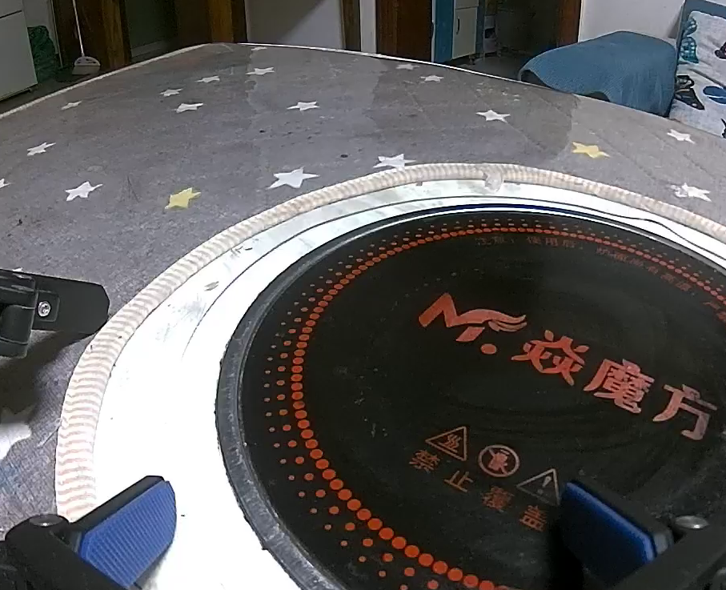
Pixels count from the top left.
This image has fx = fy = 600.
Input: How far back from the lens is the point at (x=265, y=465)? Reply in plain English.
Output: From the look of it, the point at (x=265, y=465) is 7 inches from the camera.
Input: the point at (x=719, y=90) vs the point at (x=470, y=210), which is further away
Reply in plain English.
Output: Between the point at (x=719, y=90) and the point at (x=470, y=210), the one lying at greater depth is the point at (x=719, y=90).
Input: Which one is deeper in the image, the point at (x=410, y=30) or the point at (x=643, y=246)? Reply in plain English.
Output: From the camera's viewpoint, the farther of the point at (x=643, y=246) and the point at (x=410, y=30) is the point at (x=410, y=30).
